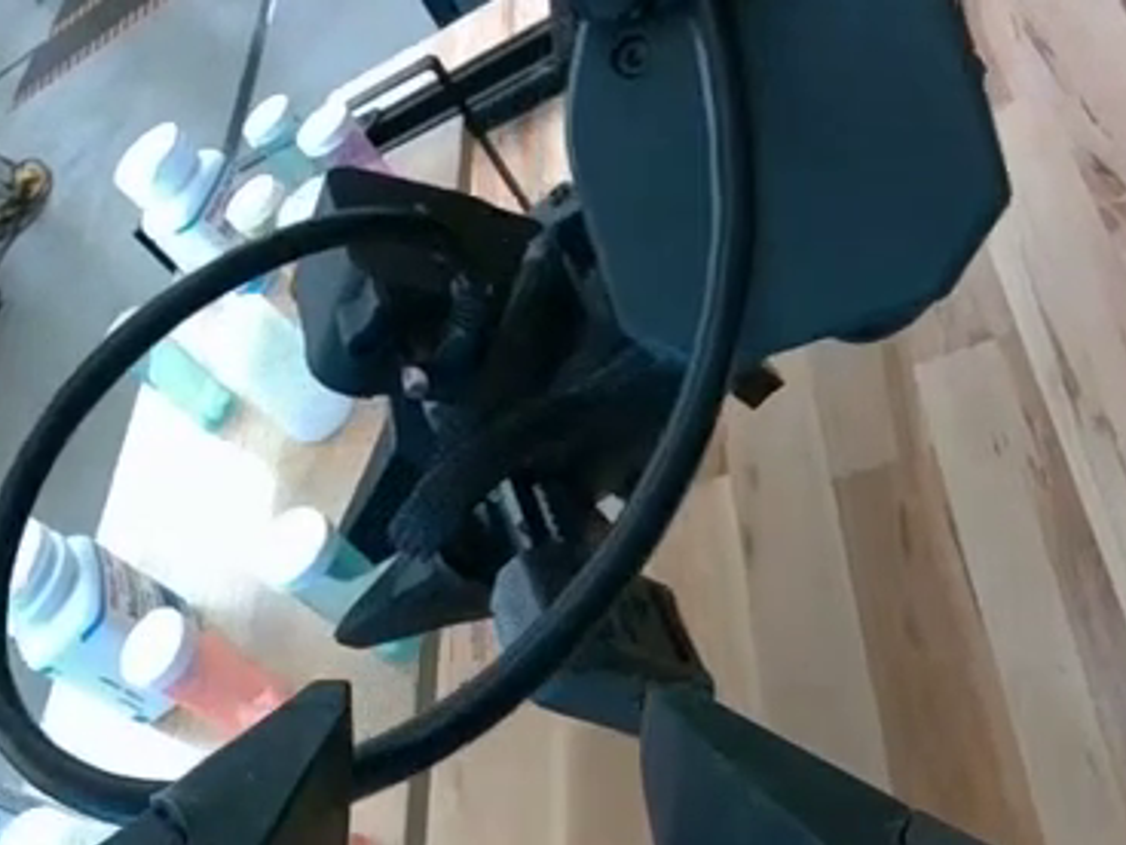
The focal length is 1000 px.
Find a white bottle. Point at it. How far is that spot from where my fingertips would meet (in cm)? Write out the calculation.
Where the fingertips would meet: at (517, 733), depth: about 11.0 cm
White bottle: at (84, 595), depth: about 34.4 cm
Ahead = object depth - fingertip depth = 34.4 - 11.0 = 23.4 cm
Right of the fingertips: about -12.9 cm
Down from the fingertips: about -0.7 cm
Distance = sqrt(ahead^2 + right^2 + down^2) = sqrt(23.4^2 + (-12.9)^2 + (-0.7)^2) = 26.7 cm
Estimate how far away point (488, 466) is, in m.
0.22
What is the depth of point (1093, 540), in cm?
37.2
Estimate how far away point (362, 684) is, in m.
0.34
